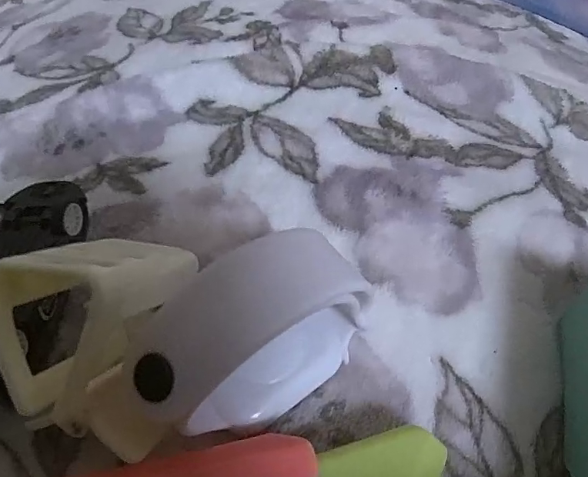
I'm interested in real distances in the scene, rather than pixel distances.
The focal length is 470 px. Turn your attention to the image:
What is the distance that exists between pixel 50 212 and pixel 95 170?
47 millimetres

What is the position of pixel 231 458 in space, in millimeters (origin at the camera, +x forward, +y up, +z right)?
(89, -45, -12)

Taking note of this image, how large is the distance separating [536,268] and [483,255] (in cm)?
2.2

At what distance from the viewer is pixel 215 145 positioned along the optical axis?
6.99 inches

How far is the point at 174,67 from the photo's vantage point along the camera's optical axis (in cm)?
21.4

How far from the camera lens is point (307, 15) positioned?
0.252m

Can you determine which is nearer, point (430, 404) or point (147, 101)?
point (430, 404)

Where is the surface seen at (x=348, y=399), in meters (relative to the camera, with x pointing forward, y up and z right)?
(0.121, -0.042, 0.015)

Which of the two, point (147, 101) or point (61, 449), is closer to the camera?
point (61, 449)

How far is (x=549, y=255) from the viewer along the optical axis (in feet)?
0.516

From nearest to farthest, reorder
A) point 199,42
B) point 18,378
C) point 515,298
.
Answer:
1. point 18,378
2. point 515,298
3. point 199,42

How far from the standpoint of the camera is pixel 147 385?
0.083 meters

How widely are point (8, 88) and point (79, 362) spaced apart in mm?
198

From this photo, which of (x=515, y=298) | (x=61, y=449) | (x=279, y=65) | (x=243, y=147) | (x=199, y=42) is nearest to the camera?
(x=61, y=449)

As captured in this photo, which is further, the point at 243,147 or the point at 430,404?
the point at 243,147

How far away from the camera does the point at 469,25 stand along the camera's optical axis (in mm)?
266

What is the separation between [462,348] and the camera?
0.132m

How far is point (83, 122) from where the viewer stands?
0.181 meters

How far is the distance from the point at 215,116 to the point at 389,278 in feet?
0.317

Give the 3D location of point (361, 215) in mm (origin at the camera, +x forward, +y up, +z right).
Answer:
(159, 8, 23)

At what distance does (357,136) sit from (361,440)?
11.9 centimetres

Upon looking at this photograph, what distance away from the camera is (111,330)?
0.282 ft

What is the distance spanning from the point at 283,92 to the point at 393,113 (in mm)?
47
